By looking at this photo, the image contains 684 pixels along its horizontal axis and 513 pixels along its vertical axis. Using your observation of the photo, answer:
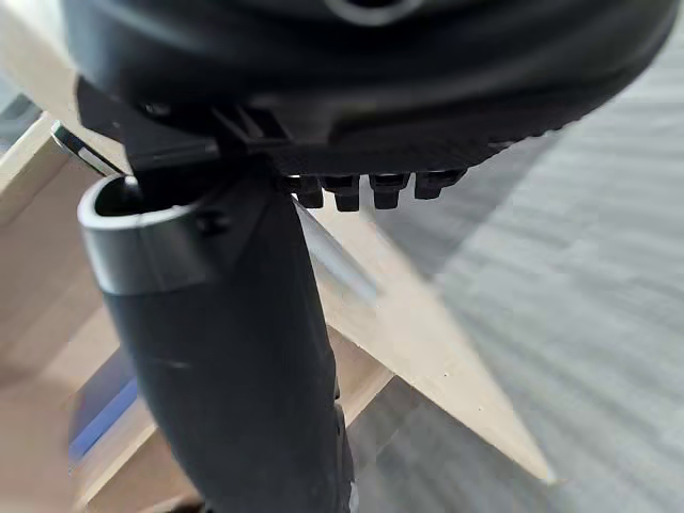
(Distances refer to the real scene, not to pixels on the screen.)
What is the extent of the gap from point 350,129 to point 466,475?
76.7 centimetres

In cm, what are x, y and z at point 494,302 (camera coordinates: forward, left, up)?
(83.2, -37.5, -11.0)

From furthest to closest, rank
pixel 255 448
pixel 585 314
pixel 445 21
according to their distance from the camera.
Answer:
1. pixel 585 314
2. pixel 255 448
3. pixel 445 21

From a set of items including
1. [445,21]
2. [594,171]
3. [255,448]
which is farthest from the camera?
[594,171]

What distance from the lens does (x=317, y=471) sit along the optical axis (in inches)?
3.01

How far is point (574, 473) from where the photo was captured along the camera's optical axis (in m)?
0.550

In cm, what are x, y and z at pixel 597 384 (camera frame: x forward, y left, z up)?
(61.0, -47.3, -23.5)

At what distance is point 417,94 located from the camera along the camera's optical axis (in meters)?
0.045

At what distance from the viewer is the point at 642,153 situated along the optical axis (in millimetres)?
873

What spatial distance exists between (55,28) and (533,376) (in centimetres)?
83.5

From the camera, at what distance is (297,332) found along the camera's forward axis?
0.065 metres

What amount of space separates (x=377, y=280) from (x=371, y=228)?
3.4 centimetres

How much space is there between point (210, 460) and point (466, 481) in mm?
732

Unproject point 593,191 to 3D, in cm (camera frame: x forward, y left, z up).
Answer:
(87.8, -66.7, 18.5)

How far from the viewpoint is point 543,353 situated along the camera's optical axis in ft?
2.284

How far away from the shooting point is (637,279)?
27.11 inches

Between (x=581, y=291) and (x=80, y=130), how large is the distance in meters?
0.894

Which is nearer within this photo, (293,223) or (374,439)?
(293,223)

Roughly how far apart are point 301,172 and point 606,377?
0.776 metres

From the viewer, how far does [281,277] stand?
61mm

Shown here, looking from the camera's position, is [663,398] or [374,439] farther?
[374,439]

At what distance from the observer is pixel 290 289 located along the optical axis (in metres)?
0.063

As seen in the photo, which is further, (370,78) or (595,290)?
(595,290)
